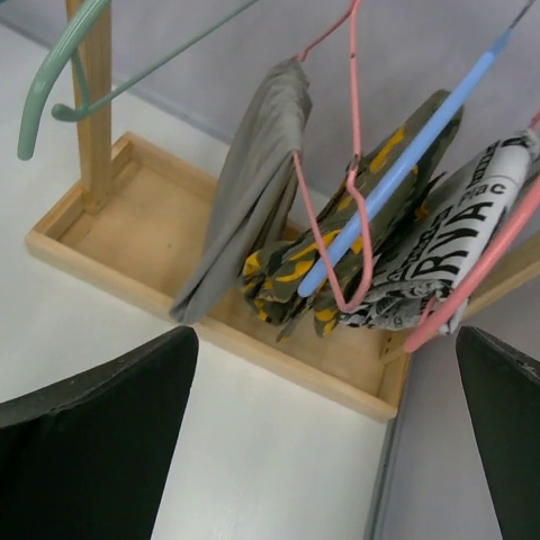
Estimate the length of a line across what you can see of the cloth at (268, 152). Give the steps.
True size ≈ 29.9 cm
Edge pixels: (213, 306), (301, 65)
Apparent size = √((301 - 213)² + (306 - 65)²) = 257 px
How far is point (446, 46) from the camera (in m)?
0.617
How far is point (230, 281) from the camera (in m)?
0.499
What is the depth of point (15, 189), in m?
0.639
